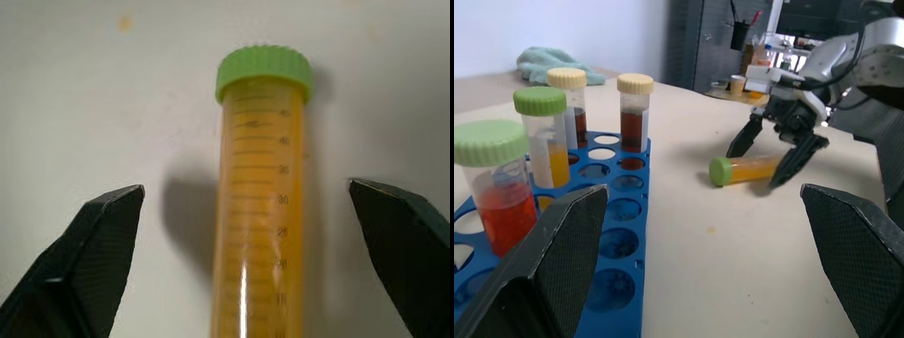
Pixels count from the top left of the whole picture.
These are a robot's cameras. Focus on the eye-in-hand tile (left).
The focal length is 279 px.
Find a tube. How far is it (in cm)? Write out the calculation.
Position in the image: (262, 190)
Edges: (219, 191), (303, 192)
Span in the image = sqrt((303 - 219)**2 + (192 - 191)**2) = 84 px
Real span ~ 2.9 cm
Depth = focal length * real span / span in the image = 279 * 2.9 / 84 = 9.6 cm
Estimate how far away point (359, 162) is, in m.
0.106
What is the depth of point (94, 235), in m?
0.063
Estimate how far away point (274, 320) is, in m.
0.082
